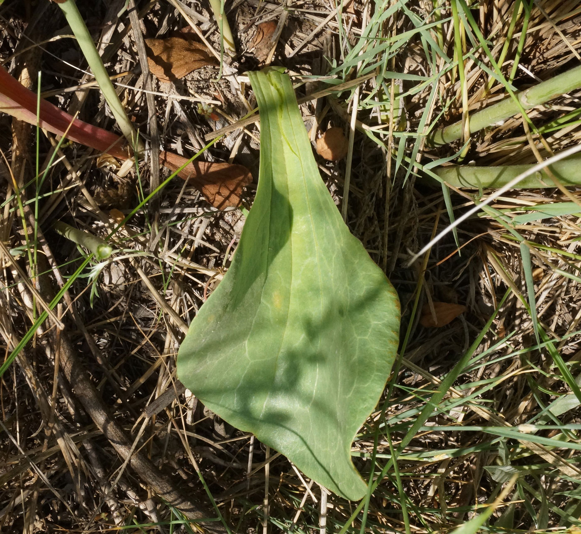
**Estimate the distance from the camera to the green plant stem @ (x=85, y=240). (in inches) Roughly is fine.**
roughly 8 inches

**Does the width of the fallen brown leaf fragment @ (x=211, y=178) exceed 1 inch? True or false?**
false

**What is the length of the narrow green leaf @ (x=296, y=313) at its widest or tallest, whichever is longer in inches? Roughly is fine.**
roughly 5 inches

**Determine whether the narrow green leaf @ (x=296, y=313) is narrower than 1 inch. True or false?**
false

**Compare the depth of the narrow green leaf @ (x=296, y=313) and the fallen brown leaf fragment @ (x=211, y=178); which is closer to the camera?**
the narrow green leaf

